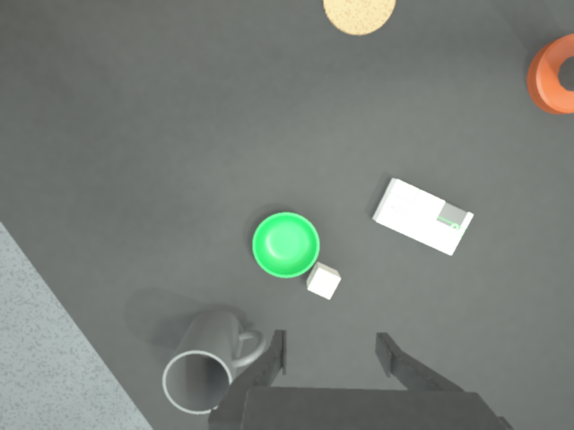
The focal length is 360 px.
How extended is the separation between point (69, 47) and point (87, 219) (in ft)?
0.699

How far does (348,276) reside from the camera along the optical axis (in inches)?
19.15

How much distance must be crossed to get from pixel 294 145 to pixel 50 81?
12.28 inches

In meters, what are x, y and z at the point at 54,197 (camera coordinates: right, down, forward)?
(-0.303, -0.023, 0.469)

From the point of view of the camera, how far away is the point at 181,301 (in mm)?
492

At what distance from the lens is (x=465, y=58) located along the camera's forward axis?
17.41 inches

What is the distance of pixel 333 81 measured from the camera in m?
0.446

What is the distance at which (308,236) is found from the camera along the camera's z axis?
469 millimetres

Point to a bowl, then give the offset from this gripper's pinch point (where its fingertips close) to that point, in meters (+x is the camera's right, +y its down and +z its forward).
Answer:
(285,245), offset (-0.022, -0.019, 0.306)

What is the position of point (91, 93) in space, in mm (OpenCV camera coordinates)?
(-243, -151, 448)

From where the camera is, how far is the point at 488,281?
488 mm

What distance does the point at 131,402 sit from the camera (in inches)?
56.59

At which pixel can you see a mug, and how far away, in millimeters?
(202, 372), 469 millimeters

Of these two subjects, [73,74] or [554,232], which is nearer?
[73,74]

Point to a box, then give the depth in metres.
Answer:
[421, 216], 0.450 metres

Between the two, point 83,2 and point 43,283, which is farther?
point 43,283

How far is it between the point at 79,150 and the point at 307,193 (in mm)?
296

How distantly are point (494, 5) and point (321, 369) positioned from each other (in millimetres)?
516

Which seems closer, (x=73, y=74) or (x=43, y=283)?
(x=73, y=74)

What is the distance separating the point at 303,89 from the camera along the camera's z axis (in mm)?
448

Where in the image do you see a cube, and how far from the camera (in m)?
(323, 279), 0.455 m
